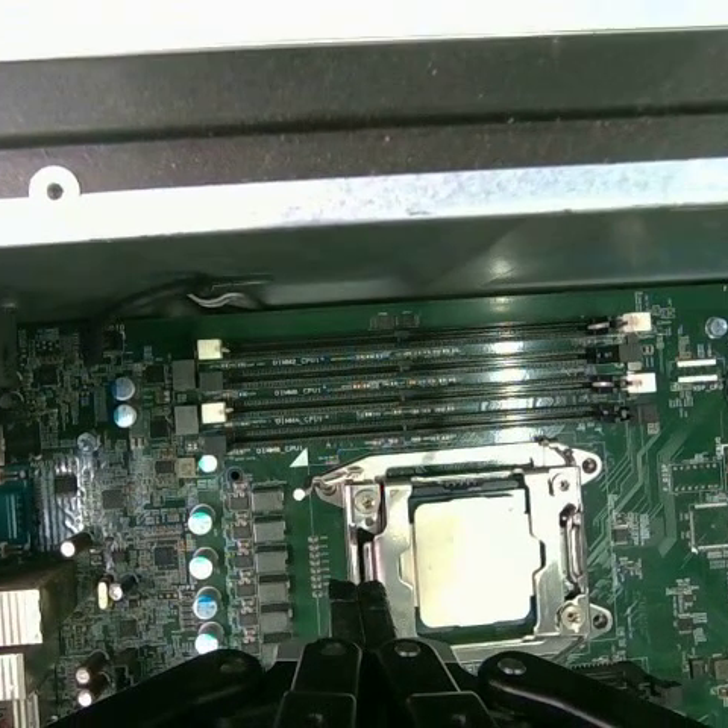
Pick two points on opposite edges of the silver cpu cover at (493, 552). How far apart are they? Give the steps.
True size ~ 8.2 cm
Endpoints: (350, 562), (584, 546)
Size in pixels = sqrt((584 - 350)**2 + (562 - 546)**2) = 235 px
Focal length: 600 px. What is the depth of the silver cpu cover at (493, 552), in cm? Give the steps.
Depth = focal length * true size / size in pixels = 600 * 8.2 / 235 = 20.9 cm
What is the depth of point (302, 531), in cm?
20.9
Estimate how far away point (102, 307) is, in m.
0.181
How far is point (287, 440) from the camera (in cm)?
20.9
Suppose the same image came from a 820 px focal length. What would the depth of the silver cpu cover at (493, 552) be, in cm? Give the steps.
Depth = focal length * true size / size in pixels = 820 * 8.2 / 235 = 28.6 cm
